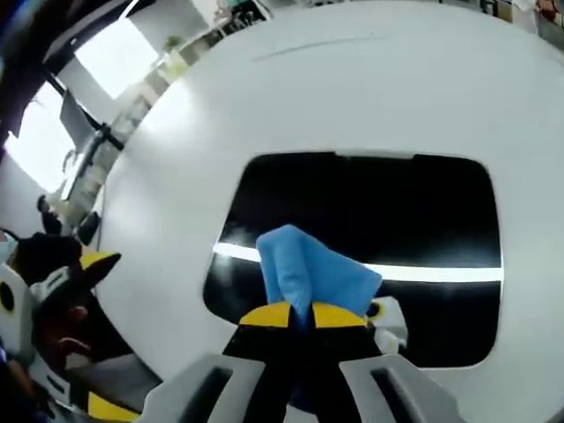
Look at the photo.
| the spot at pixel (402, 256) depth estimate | 0.12m. |
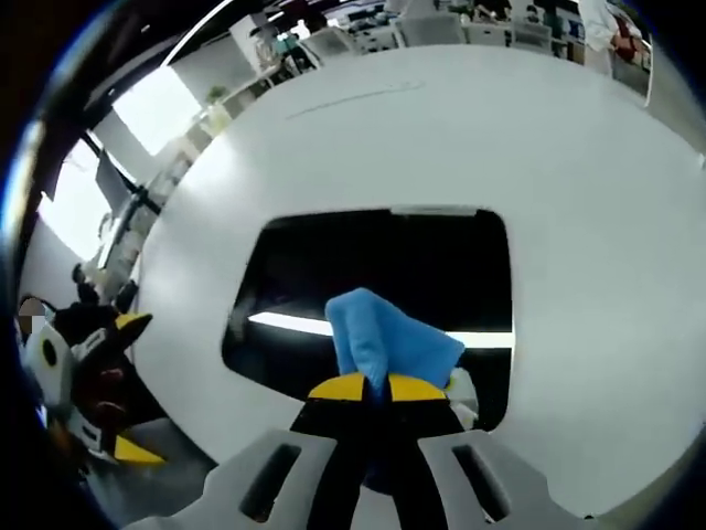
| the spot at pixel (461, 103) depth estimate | 0.26m. |
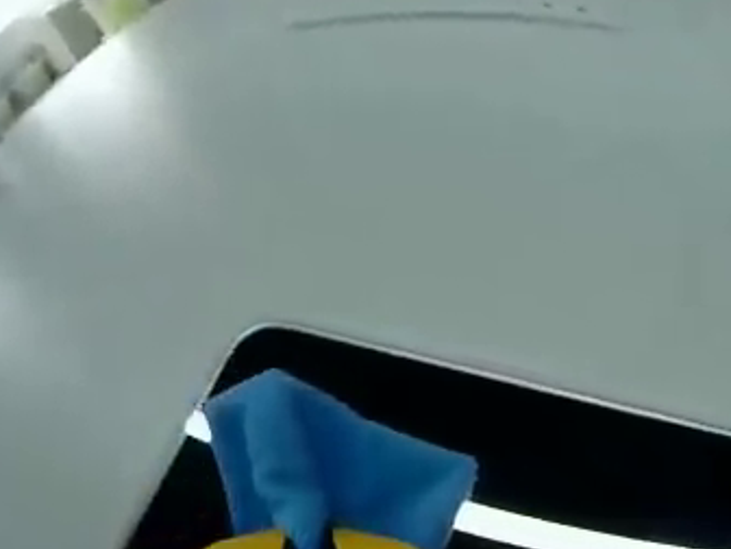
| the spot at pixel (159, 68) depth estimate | 0.43m. |
